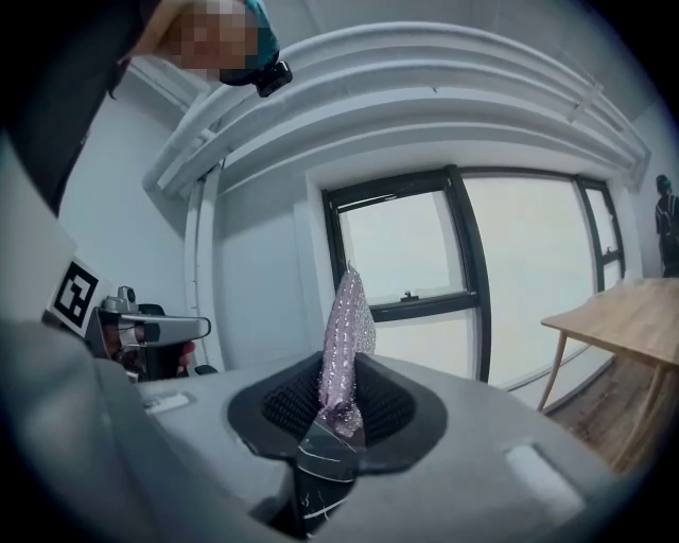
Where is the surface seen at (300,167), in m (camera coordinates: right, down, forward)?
(-0.241, -0.625, 0.835)

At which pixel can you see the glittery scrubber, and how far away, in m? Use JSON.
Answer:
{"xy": [347, 317], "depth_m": 0.111}

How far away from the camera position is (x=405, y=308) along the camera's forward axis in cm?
94.6

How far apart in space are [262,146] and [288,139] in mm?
168

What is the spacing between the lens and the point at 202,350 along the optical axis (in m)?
0.696

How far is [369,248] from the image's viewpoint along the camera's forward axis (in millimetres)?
1079

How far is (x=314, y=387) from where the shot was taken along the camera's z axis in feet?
0.270

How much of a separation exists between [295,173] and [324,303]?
772 millimetres

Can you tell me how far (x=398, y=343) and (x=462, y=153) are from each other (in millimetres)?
1312

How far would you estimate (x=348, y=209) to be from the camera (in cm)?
105.4

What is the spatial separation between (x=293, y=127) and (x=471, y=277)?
1.401 meters

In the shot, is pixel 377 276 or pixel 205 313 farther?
pixel 377 276

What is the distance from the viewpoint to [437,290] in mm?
966

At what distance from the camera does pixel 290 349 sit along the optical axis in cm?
81.1

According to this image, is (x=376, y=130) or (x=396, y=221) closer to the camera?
(x=376, y=130)

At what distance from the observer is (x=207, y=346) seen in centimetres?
68.5

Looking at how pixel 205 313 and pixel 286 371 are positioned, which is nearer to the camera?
pixel 286 371

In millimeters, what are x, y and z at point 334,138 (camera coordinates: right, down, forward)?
(-40, -814, 805)
